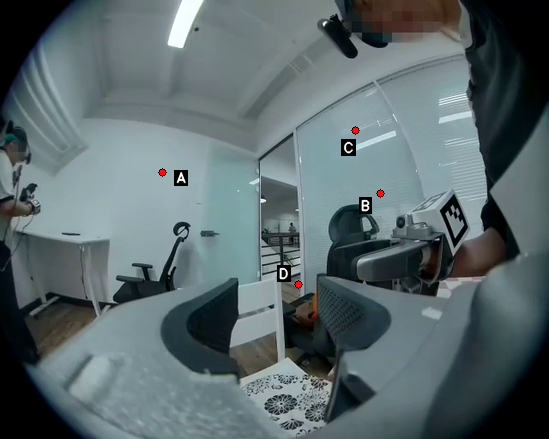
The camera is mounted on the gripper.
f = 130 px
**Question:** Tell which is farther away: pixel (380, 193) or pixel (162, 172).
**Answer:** The more distant is pixel (162, 172).

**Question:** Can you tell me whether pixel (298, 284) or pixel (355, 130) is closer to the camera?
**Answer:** Pixel (355, 130) is closer to the camera.

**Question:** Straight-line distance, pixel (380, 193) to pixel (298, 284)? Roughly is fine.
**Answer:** Roughly 211 cm in a straight line.

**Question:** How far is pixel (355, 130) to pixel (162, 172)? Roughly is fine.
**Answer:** Close to 227 cm.

